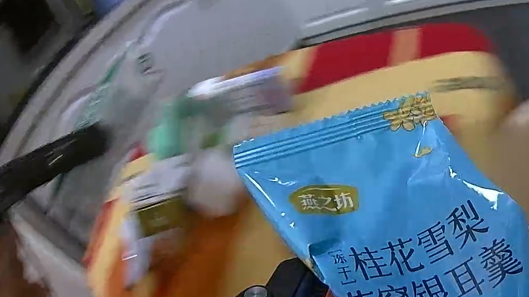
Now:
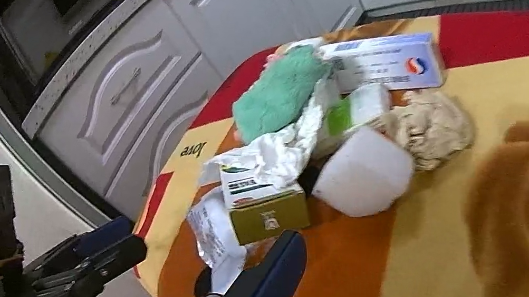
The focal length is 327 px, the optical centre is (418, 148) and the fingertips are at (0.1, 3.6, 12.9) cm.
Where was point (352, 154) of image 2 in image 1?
[202, 169]
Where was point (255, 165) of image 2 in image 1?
[153, 183]
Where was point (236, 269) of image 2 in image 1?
[146, 262]
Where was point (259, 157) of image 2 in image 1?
[155, 177]
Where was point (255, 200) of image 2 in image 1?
[145, 205]
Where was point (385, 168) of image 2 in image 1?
[222, 177]
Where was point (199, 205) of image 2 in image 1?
[125, 218]
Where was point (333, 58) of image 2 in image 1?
[211, 97]
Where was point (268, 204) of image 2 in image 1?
[154, 207]
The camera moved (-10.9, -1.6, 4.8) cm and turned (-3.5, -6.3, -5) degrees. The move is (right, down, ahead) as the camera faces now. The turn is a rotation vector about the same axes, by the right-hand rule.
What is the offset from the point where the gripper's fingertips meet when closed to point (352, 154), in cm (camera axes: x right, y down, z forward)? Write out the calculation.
Match in image 1: (202, 169)
Lens distortion: too large to triangulate
Depth ≈ 19.1 cm
Right of the camera = (x - centre x) · depth / focal length = (352 - 418) · 19.1 / 327 = -3.9 cm
Down from the camera = (y - centre y) · depth / focal length = (154 - 148) · 19.1 / 327 = 0.4 cm
From the fingertips = (right, down, depth) - fingertips = (-3.9, 0.4, 19.1) - (0.1, 3.6, 12.9) = (-4.0, -3.2, 6.2) cm
Between the fingers? no
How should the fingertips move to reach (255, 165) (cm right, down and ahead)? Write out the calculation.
Match in image 1: (153, 183)
Lens distortion: too large to triangulate
Depth ≈ 21.8 cm
Right of the camera ≈ -12.0 cm
Down from the camera ≈ 1.3 cm
From the fingertips = (right, down, depth) - fingertips = (-12.0, 1.3, 21.8) - (0.1, 3.6, 12.9) = (-12.1, -2.3, 8.9) cm
Between the fingers? no
